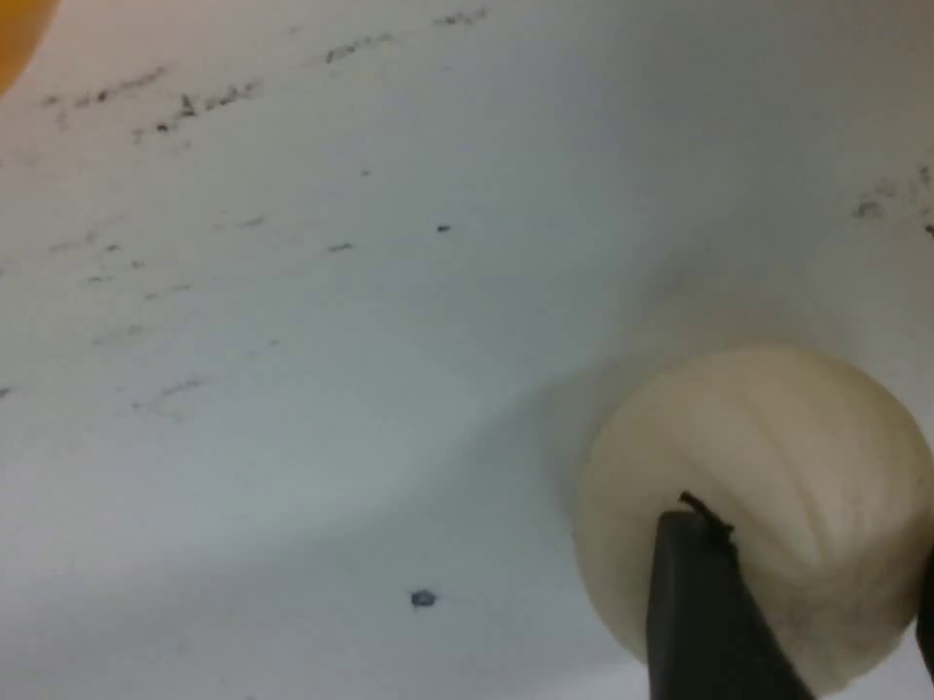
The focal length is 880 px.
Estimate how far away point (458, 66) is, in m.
0.135
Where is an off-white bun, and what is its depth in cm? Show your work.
Location: (765, 428)
Edge pixels: (583, 477), (930, 547)
Apparent size = √((930 − 583)² + (547 − 477)²) = 354 px
Real size ≈ 4.8 cm
Distance = focal length × real size ÷ apparent size = 880 × 4.8 ÷ 354 = 11.9 cm
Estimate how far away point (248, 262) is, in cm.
13.9
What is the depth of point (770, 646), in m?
0.088
